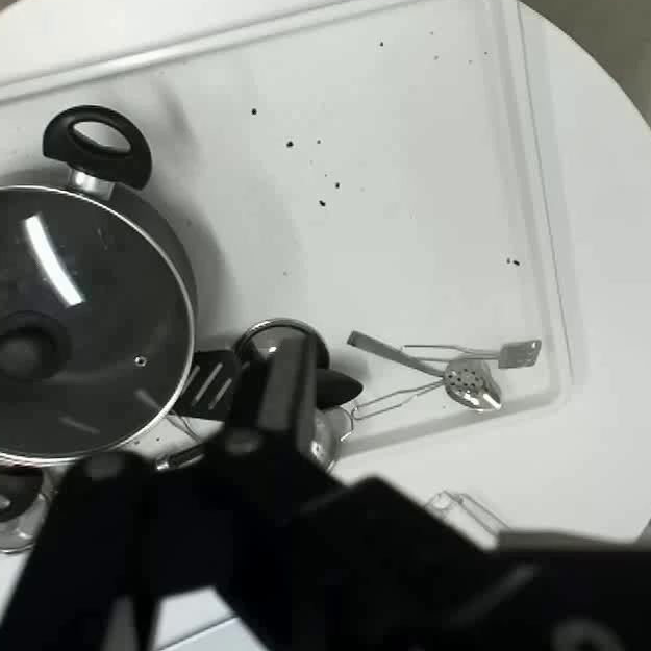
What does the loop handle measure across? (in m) Around 0.054 metres
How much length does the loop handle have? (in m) Around 0.082 metres
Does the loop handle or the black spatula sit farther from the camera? The black spatula
